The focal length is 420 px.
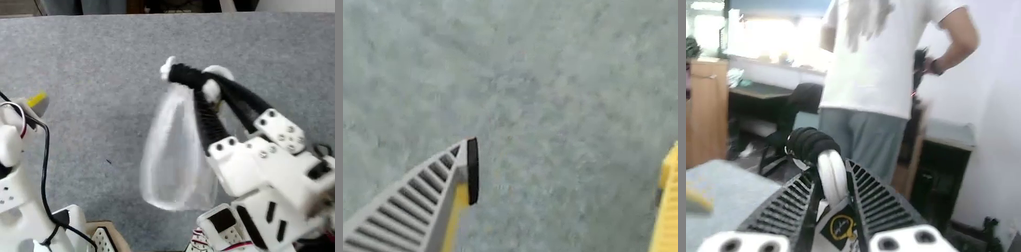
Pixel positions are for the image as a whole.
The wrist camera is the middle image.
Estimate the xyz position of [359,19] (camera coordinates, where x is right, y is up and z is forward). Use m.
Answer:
(-0.112, 0.078, 0.302)

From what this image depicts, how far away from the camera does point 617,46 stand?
34.8 cm

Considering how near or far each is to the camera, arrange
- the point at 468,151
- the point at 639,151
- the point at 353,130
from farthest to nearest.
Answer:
the point at 639,151
the point at 353,130
the point at 468,151

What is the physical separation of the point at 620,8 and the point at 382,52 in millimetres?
201

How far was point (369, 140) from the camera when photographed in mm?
291

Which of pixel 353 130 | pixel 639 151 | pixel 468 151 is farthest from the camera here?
pixel 639 151

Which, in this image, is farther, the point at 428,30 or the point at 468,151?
the point at 428,30

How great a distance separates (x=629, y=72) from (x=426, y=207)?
27.9cm

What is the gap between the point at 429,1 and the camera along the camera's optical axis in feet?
1.039

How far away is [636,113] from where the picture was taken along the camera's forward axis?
1.122 feet

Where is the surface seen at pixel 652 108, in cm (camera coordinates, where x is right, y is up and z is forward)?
(11.5, 1.5, 34.6)

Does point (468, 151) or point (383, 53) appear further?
point (383, 53)

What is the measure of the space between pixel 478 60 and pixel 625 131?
0.421ft

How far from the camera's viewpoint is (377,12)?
306mm

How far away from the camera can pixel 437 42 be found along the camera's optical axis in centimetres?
31.3

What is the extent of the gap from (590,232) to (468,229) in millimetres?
89

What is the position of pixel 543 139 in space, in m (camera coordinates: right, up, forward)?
(0.025, -0.010, 0.320)

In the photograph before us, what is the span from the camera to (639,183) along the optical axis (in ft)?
1.091

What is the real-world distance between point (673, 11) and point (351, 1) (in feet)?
0.879

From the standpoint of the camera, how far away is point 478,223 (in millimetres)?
299

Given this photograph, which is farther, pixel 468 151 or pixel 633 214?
pixel 633 214

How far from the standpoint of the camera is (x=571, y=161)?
12.69 inches

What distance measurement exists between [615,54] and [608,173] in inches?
3.81
